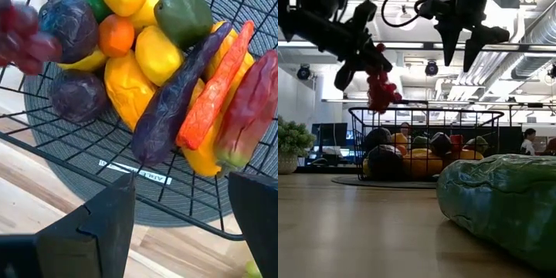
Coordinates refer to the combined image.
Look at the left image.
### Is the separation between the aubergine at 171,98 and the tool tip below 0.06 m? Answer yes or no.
No.

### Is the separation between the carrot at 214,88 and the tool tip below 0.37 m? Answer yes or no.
Yes.

